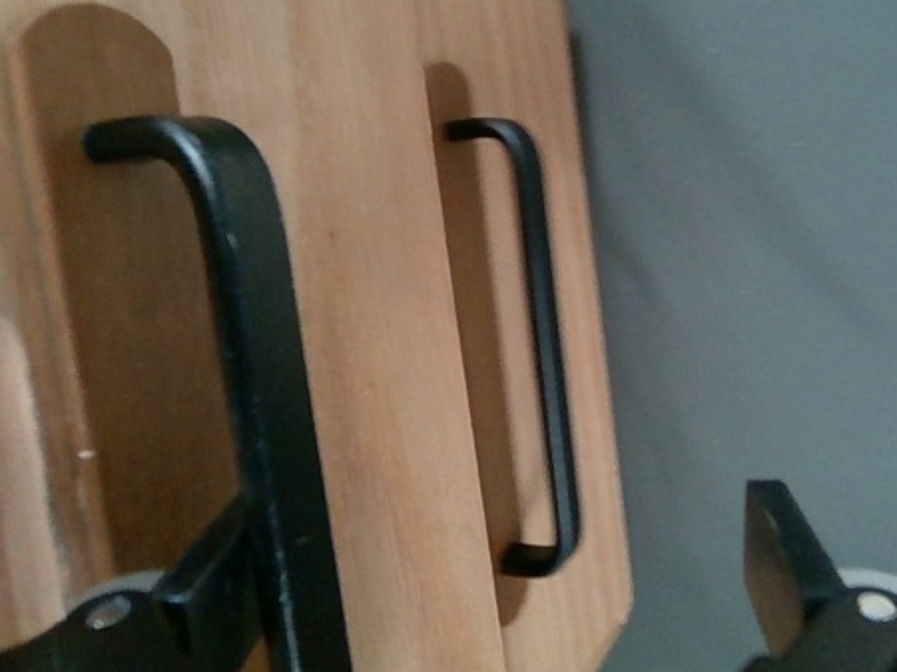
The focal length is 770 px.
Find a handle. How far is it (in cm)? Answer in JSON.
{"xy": [220, 164], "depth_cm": 11.8}
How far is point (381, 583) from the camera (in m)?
0.210
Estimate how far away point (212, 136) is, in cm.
12.1
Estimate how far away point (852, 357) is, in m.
0.358
